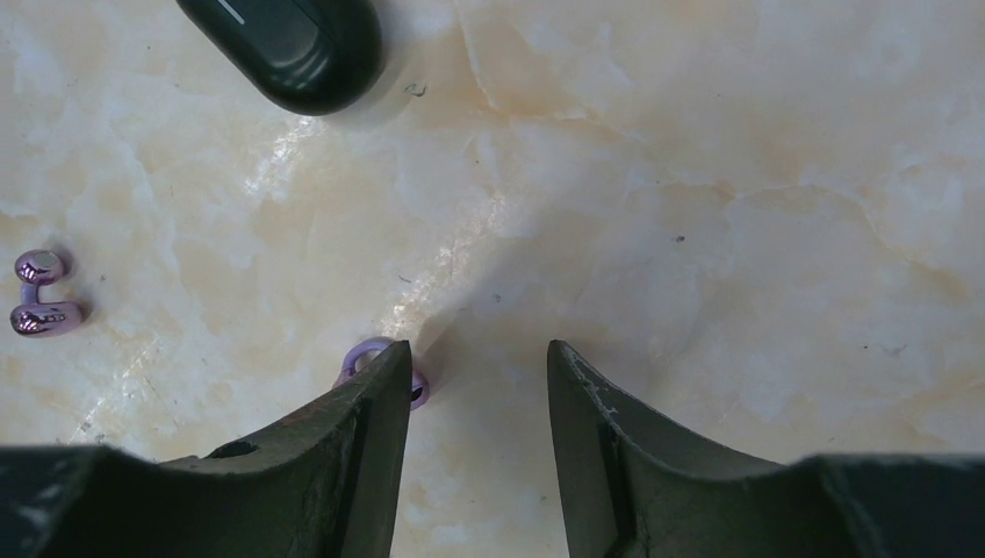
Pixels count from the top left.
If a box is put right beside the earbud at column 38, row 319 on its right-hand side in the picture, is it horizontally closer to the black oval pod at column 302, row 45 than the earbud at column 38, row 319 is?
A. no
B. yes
B
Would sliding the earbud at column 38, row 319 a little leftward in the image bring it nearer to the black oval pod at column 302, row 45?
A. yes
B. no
B
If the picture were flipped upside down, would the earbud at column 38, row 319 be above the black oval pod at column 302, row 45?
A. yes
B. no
A
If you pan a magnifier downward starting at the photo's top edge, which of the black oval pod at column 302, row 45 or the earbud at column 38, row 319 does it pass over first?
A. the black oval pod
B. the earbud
A
